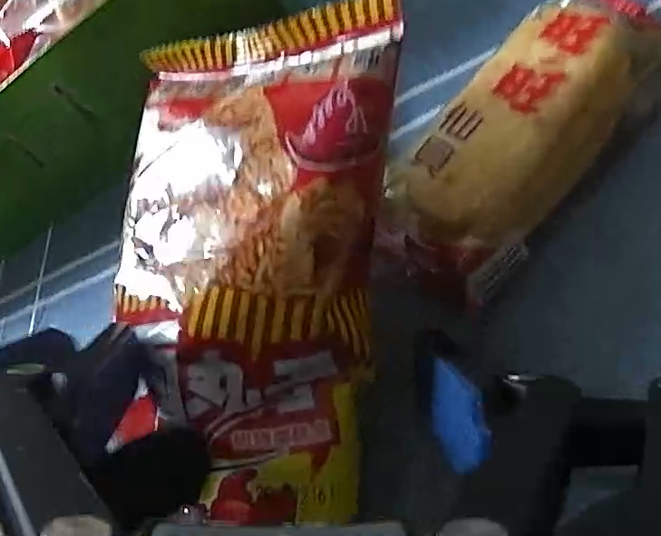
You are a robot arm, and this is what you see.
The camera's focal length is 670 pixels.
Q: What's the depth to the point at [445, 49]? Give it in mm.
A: 210 mm.
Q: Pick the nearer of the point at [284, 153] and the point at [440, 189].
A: The point at [284, 153].
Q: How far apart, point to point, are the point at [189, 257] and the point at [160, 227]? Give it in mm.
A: 12 mm.
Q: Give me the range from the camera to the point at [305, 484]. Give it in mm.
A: 122 mm.
